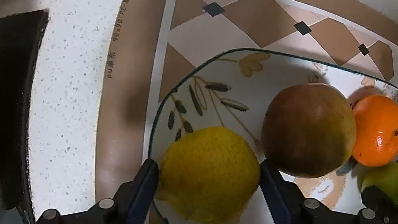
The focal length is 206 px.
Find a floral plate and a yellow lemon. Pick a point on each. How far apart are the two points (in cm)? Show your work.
Floral plate: pixel (206, 79), depth ≈ 13.6 cm
Yellow lemon: pixel (209, 174), depth ≈ 10.0 cm
Offset across the image ≈ 5.3 cm
Depth offset = 13.6 - 10.0 = 3.6 cm
Distance = √(offset across the image² + depth offset²) = √(5.3² + 3.6²) = 6.4 cm
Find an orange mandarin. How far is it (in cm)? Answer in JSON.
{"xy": [379, 131], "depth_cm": 11.5}
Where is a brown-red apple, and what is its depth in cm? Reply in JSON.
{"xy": [308, 131], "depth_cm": 9.7}
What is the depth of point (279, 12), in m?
0.164
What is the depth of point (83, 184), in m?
0.150
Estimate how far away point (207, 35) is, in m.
0.160
